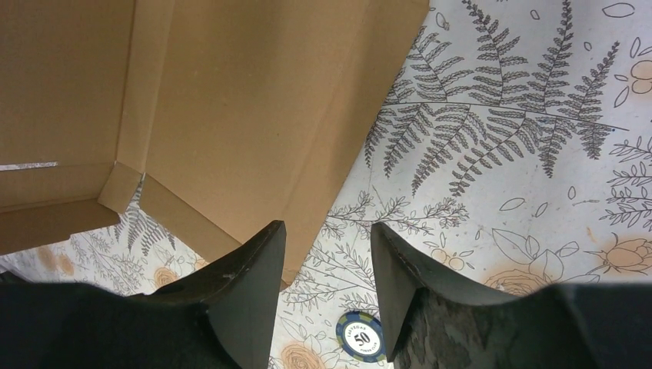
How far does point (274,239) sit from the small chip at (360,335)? roughly 5.7 in
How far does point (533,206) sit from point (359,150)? roughly 3.8 in
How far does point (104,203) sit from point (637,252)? roughly 15.0 in
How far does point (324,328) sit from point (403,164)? roughly 5.5 in
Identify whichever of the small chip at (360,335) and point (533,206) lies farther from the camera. the small chip at (360,335)
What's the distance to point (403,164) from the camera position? roughly 7.4 in
